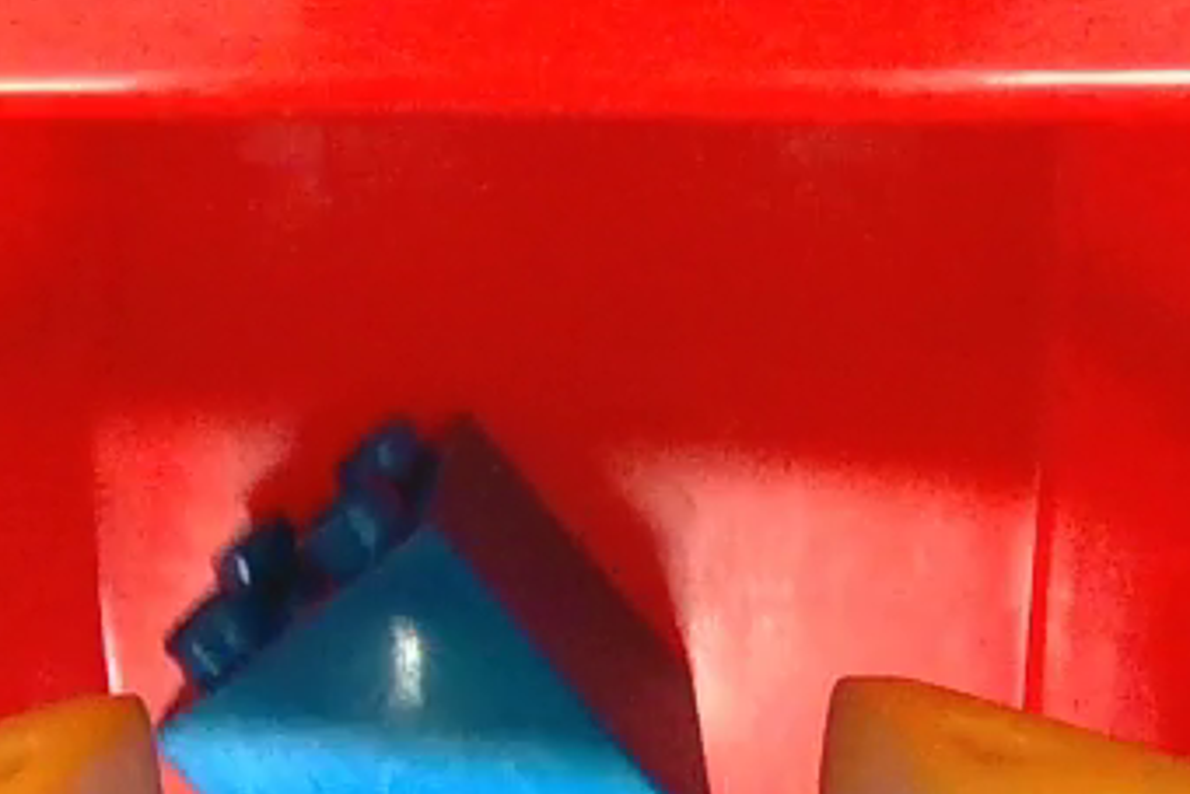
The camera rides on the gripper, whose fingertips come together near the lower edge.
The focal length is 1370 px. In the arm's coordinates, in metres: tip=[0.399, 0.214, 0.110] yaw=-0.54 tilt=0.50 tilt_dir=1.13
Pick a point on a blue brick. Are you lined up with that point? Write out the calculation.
Blue brick: pixel (453, 760)
Where the gripper would land: (511, 643)
Error right in the picture ≈ -0.005 m
Error up in the picture ≈ -0.010 m
Picture right, in the arm's axes = (cos(yaw), sin(yaw)) = (cos(-0.54), sin(-0.54)) = (0.858, -0.514)
Picture up, in the arm's axes = (-sin(yaw), cos(yaw)) = (0.514, 0.858)
Move = error right × picture right + error up × picture up = -0.005 × (0.858, -0.514) + (-0.010) × (0.514, 0.858) = (-0.009, -0.006) m
Goal = tip + move = (0.399, 0.214) + (-0.009, -0.006) = (0.390, 0.208) m
Length of the move = √((-0.009)² + (-0.006)²) = 0.011 m
Lined up (within 0.02 m)? 0.011 < 0.02, so yes
